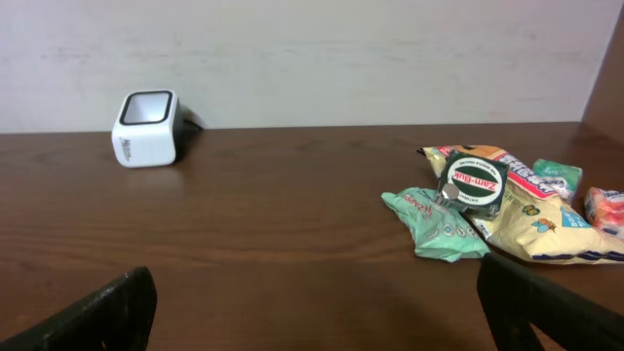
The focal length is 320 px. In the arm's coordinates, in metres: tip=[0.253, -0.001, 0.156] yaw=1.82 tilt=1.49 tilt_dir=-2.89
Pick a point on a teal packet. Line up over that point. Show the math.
Teal packet: at (447, 240)
Going straight down, the gripper lands: below the picture
Gap right in the picture ≈ 0.131 m
Gap up in the picture ≈ 0.172 m
Picture right, in the arm's axes = (cos(yaw), sin(yaw)) = (cos(1.82), sin(1.82)) = (-0.247, 0.969)
Picture up, in the arm's axes = (-sin(yaw), cos(yaw)) = (-0.969, -0.247)
Move = gap right * picture right + gap up * picture up = 0.131 * (-0.247, 0.969) + 0.172 * (-0.969, -0.247) = (-0.199, 0.084) m
Target = tip + move = (0.253, -0.001) + (-0.199, 0.084) = (0.054, 0.083) m
Length of the move = sqrt((-0.199)^2 + 0.084^2) = 0.216 m
Already lined up (within 0.02 m)? 0.216 >= 0.02, so no
